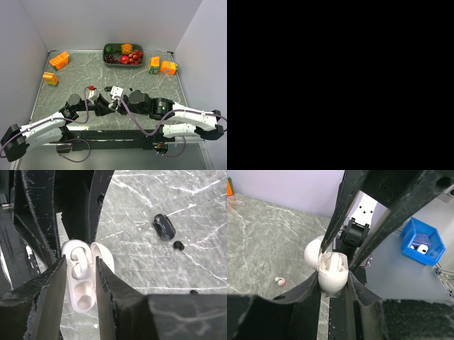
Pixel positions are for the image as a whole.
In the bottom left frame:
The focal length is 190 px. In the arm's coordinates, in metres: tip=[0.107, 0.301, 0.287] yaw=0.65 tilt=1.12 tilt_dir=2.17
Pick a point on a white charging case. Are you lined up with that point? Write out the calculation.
White charging case: pixel (82, 290)
Where the gripper would land if it went straight down: (79, 263)
Error right in the picture ≈ 0.004 m
Error up in the picture ≈ -0.022 m
Picture right, in the arm's axes = (cos(yaw), sin(yaw)) = (cos(0.65), sin(0.65)) = (0.796, 0.605)
Picture up, in the arm's axes = (-sin(yaw), cos(yaw)) = (-0.605, 0.796)
Move = error right * picture right + error up * picture up = 0.004 * (0.796, 0.605) + (-0.022) * (-0.605, 0.796) = (0.016, -0.015) m
Goal = tip + move = (0.107, 0.301) + (0.016, -0.015) = (0.123, 0.286) m
Distance to move = sqrt(0.016^2 + (-0.015)^2) = 0.022 m
Lined up (within 0.02 m)? 0.022 >= 0.02, so no
